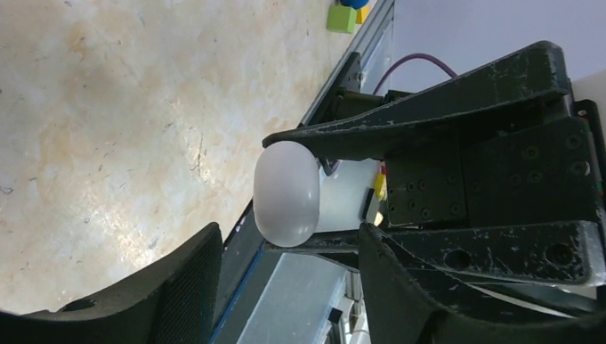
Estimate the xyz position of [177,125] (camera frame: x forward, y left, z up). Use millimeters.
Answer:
(246, 81, 30)

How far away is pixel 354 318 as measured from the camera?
3.378 feet

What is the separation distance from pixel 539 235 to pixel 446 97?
0.210ft

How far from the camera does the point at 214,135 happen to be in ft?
0.94

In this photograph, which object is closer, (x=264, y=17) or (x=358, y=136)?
(x=358, y=136)

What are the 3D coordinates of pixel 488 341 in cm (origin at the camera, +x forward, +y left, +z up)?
(5.0, -2.4, -2.2)

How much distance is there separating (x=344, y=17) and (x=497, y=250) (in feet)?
1.16

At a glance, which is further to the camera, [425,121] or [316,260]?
[316,260]

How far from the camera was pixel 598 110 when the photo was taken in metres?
0.15

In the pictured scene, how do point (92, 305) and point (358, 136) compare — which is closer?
point (92, 305)

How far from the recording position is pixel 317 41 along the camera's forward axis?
0.43 m

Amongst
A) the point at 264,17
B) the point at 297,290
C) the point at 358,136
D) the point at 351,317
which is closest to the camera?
the point at 358,136

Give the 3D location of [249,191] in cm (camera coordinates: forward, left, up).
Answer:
(36.0, 5.1, -1.8)

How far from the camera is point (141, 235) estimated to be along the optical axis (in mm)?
237

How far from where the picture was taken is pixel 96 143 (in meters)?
0.19

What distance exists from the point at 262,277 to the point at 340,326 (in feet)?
1.54

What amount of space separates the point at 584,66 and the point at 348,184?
0.43 meters

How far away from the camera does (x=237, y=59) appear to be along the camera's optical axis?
292 mm

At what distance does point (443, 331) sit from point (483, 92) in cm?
11.9

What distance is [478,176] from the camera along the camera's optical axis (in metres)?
0.17

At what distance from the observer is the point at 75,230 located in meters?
0.19

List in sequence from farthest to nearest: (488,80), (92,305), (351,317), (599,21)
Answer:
(351,317)
(599,21)
(488,80)
(92,305)
